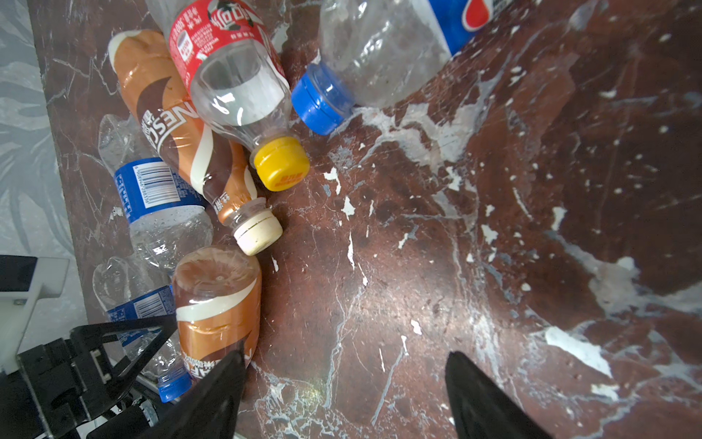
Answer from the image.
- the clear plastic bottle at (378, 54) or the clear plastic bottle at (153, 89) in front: clear plastic bottle at (378, 54)
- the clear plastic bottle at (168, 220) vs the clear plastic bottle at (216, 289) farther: clear plastic bottle at (168, 220)
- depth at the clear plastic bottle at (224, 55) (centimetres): 12.5
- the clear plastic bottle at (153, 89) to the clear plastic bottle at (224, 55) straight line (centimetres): 7.2
